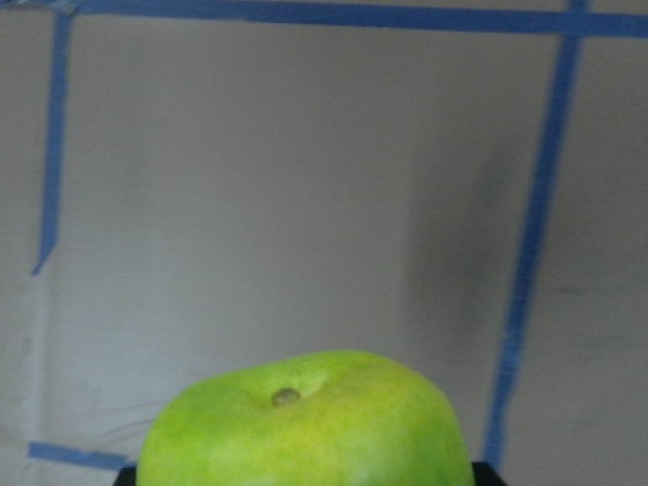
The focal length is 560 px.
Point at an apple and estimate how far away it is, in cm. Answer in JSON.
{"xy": [315, 462], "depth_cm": 12.5}
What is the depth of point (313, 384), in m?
0.153
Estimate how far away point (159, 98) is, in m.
0.278
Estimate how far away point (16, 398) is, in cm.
31.3
